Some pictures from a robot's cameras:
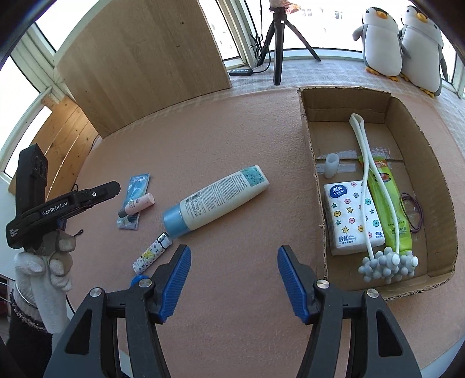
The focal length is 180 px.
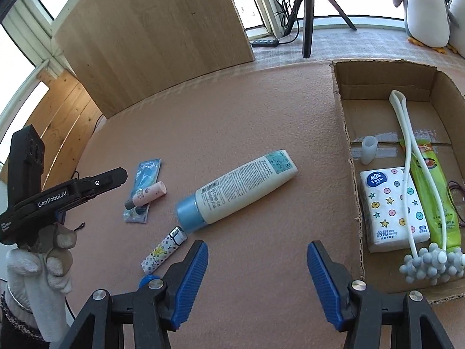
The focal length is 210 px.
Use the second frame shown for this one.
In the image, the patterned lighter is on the left.
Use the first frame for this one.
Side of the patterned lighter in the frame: left.
